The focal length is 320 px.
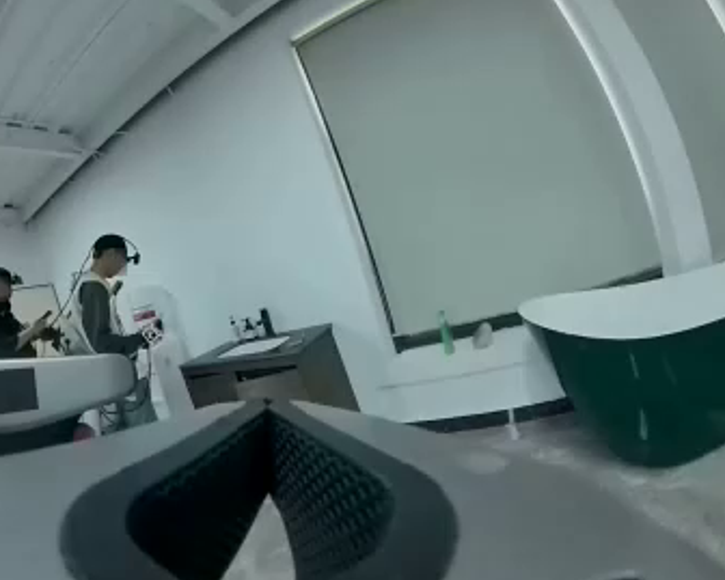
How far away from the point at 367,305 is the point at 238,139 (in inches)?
52.11

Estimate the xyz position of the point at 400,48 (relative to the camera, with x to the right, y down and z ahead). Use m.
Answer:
(0.301, -1.396, 1.654)

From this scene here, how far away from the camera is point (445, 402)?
6.014 feet

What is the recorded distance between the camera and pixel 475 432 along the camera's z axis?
178.0 cm

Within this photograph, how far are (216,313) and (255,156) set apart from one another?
3.728ft

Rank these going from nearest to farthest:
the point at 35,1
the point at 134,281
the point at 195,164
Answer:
the point at 35,1, the point at 195,164, the point at 134,281

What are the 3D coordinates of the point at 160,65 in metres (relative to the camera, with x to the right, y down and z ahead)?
(-1.367, -1.626, 1.675)

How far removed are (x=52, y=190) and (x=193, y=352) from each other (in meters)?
2.600

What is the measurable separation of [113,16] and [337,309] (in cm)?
228.6

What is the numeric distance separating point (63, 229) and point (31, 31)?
2.459 m

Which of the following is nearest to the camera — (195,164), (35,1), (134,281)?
(35,1)

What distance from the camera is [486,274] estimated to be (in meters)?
1.824

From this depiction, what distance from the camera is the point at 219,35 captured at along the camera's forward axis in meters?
1.566

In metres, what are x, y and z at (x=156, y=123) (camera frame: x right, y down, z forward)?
(-1.562, -1.309, 1.971)

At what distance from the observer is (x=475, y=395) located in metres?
1.781

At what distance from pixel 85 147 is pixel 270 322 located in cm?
241.6

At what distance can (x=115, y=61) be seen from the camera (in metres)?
1.486

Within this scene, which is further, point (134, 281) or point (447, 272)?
point (134, 281)

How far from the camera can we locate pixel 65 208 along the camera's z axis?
2.524 metres

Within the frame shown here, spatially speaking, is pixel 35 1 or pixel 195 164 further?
pixel 195 164

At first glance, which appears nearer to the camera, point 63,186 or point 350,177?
point 350,177

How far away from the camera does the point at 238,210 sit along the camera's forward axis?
6.301ft

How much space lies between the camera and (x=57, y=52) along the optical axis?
1121 millimetres
